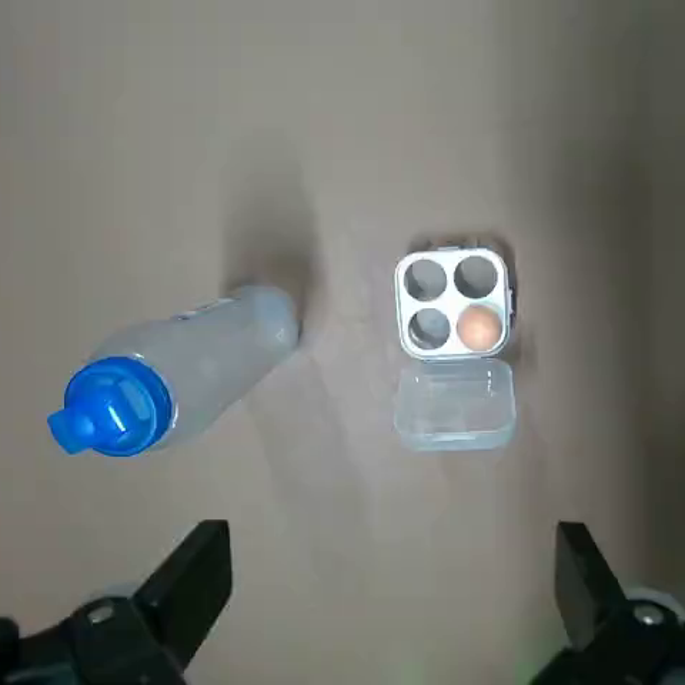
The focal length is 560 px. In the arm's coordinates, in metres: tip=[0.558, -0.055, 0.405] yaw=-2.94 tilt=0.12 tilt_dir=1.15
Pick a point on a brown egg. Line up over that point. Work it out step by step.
Brown egg: pixel (478, 327)
Spot straight below the gripper: (452, 314)
Error right in the image ≈ 0.024 m
Error up in the image ≈ -0.010 m
Image right, in the arm's axes = (cos(yaw), sin(yaw)) = (cos(-2.94), sin(-2.94)) = (-0.980, -0.200)
Image up, in the arm's axes = (-sin(yaw), cos(yaw)) = (0.200, -0.980)
Move = error right × image right + error up × image up = 0.024 × (-0.980, -0.200) + (-0.010) × (0.200, -0.980) = (-0.026, 0.005) m
Goal = tip + move = (0.558, -0.055) + (-0.026, 0.005) = (0.532, -0.050) m
Length of the move = √((-0.026)² + 0.005²) = 0.026 m
Already lined up (within 0.02 m)? 0.026 ≥ 0.02, so no
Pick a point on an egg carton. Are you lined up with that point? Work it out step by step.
Egg carton: pixel (441, 281)
Spot straight below the gripper: (452, 314)
Error right in the image ≈ -0.010 m
Error up in the image ≈ 0.030 m
Image right, in the arm's axes = (cos(yaw), sin(yaw)) = (cos(-2.94), sin(-2.94)) = (-0.980, -0.200)
Image up, in the arm's axes = (-sin(yaw), cos(yaw)) = (0.200, -0.980)
Move = error right × image right + error up × image up = -0.010 × (-0.980, -0.200) + 0.030 × (0.200, -0.980) = (0.016, -0.027) m
Goal = tip + move = (0.558, -0.055) + (0.016, -0.027) = (0.574, -0.082) m
Length of the move = √(0.016² + (-0.027)²) = 0.031 m
Lined up (within 0.02 m)? 0.031 ≥ 0.02, so no
